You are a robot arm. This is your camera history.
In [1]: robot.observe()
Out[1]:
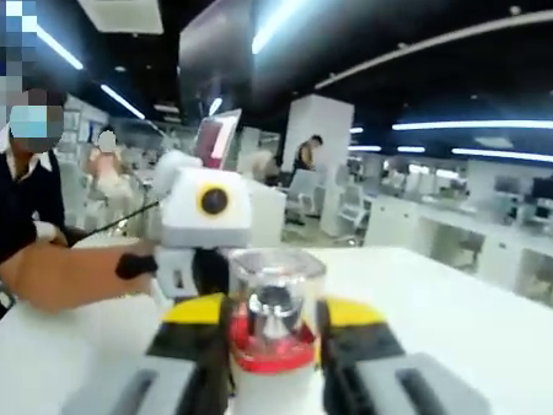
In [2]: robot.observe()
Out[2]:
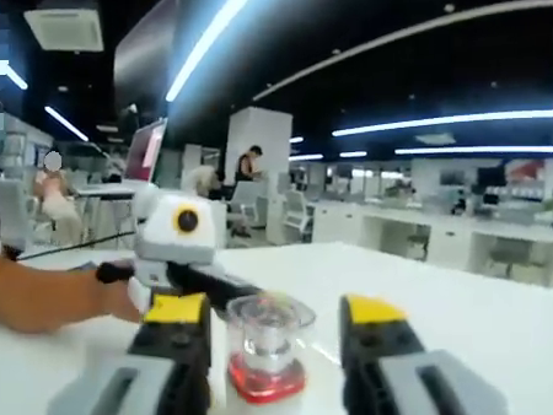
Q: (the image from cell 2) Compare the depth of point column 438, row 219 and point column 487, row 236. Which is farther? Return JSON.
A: {"estimate": "point column 438, row 219"}
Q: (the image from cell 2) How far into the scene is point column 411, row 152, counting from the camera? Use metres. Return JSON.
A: {"estimate_m": 4.9}
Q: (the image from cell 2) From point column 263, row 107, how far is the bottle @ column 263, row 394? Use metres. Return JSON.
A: {"estimate_m": 5.6}
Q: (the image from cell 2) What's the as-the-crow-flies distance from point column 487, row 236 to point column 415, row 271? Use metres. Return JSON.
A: {"estimate_m": 1.9}
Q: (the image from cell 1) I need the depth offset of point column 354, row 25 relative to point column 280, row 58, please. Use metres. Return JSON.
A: {"estimate_m": -1.3}
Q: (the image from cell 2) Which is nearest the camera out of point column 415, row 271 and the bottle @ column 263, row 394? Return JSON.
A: {"estimate": "bottle @ column 263, row 394"}
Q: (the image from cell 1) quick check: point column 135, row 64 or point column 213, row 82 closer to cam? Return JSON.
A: {"estimate": "point column 213, row 82"}
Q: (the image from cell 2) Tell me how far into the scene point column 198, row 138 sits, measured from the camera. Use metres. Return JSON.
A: {"estimate_m": 5.4}
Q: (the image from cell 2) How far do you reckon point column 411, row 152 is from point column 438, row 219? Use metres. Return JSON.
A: {"estimate_m": 3.2}
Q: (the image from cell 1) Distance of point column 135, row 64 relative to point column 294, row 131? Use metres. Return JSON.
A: {"estimate_m": 3.5}
